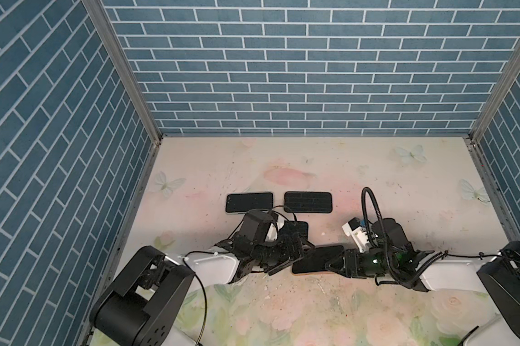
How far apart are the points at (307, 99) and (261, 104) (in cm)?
16.3
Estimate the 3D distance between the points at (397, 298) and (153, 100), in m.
0.990
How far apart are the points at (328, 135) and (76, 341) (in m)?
0.957
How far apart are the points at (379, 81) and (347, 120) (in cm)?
19.3
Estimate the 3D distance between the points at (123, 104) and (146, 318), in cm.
82.4
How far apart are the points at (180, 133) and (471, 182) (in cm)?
105.3
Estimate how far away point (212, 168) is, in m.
1.139
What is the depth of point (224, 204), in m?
1.043
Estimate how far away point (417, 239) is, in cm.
97.2
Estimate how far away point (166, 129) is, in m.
1.259
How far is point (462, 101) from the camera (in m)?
1.158
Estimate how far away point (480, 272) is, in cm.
50.4
